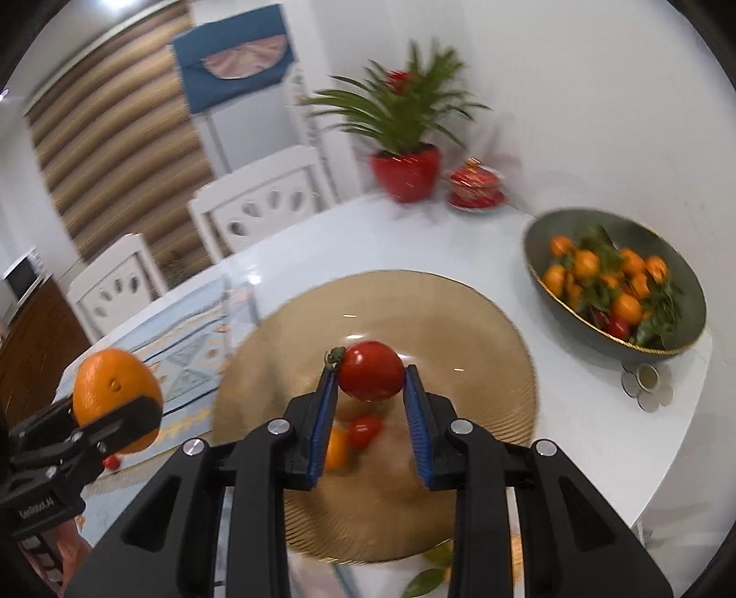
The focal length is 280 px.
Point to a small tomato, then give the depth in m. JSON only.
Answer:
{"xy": [365, 430], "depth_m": 0.219}

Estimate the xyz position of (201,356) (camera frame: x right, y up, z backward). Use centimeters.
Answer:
(-24.1, -7.5, -35.4)

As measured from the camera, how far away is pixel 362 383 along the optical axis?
4.26 inches

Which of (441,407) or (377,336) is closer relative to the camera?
(441,407)

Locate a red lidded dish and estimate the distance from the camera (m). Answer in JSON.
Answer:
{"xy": [474, 188], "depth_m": 0.454}

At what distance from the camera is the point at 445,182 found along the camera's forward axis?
0.63m

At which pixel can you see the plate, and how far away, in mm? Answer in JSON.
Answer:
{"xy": [460, 322], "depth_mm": 264}

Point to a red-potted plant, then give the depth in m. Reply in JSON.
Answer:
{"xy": [405, 175], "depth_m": 0.531}

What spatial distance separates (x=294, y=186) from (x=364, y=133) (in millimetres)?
274

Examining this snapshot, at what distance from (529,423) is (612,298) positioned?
0.682ft

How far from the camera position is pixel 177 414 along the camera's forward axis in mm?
288

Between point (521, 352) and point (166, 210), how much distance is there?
198.7cm

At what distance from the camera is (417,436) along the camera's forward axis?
0.274 feet

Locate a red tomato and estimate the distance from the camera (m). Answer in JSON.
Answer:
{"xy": [371, 370], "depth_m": 0.108}

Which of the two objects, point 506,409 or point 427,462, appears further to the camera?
point 506,409

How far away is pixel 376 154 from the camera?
57.4 cm

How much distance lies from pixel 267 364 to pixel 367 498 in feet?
0.55

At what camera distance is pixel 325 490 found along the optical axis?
20.4 centimetres

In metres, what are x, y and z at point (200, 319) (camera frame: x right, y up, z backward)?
(-0.283, -0.027, -0.418)

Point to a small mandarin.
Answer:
[335, 449]

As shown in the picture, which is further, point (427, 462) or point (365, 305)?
point (365, 305)

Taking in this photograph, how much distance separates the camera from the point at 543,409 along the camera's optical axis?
22.0 cm

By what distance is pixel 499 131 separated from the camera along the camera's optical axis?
1.415 feet
